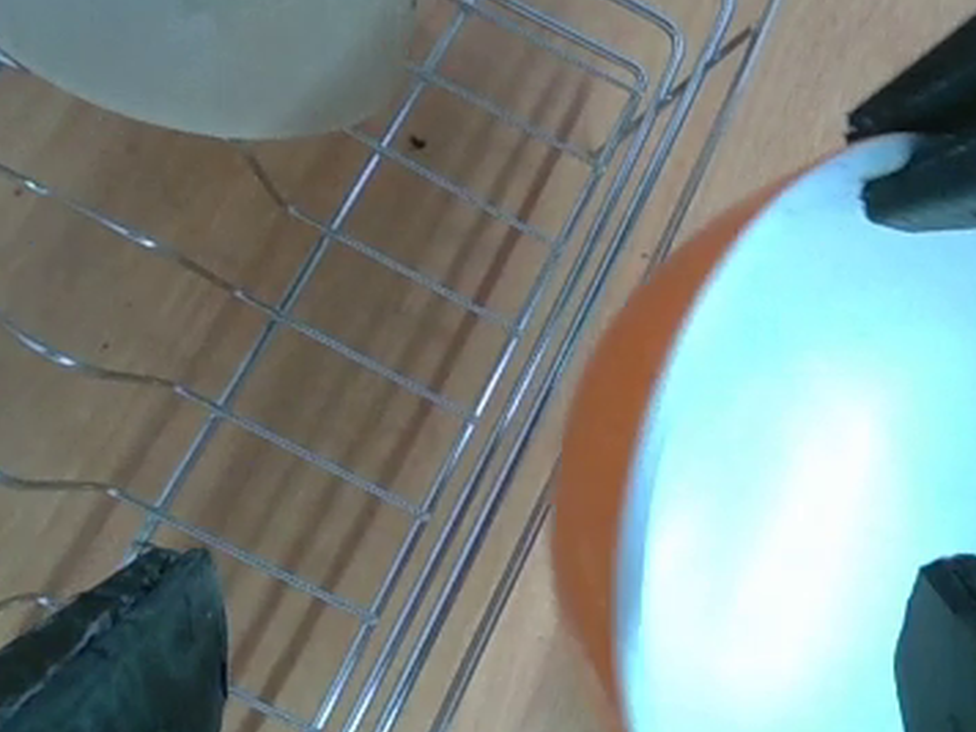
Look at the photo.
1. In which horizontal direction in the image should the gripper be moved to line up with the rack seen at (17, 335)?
left
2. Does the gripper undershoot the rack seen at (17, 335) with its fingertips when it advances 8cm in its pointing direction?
yes
